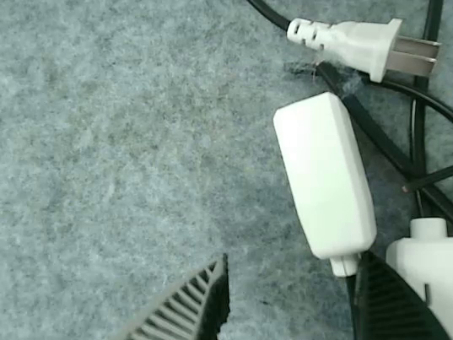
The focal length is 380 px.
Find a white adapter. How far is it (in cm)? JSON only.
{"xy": [325, 185], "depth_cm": 11.6}
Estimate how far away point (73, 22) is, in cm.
15.4
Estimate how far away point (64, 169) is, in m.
0.150
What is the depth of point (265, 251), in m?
0.144
